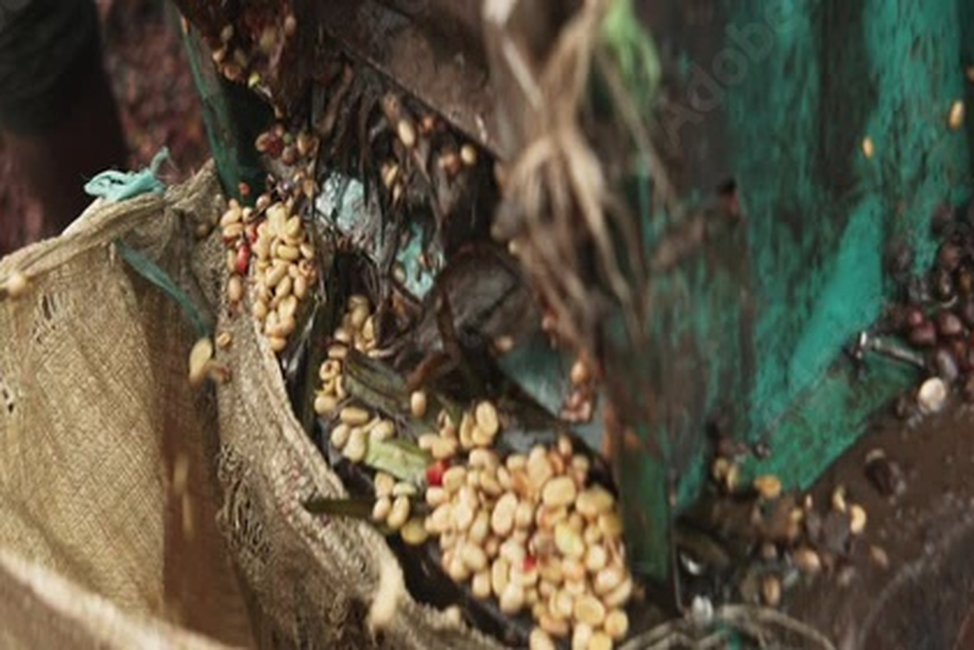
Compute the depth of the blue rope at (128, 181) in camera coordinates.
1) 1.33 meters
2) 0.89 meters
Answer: 1
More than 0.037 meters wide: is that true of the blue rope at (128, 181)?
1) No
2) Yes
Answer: 1
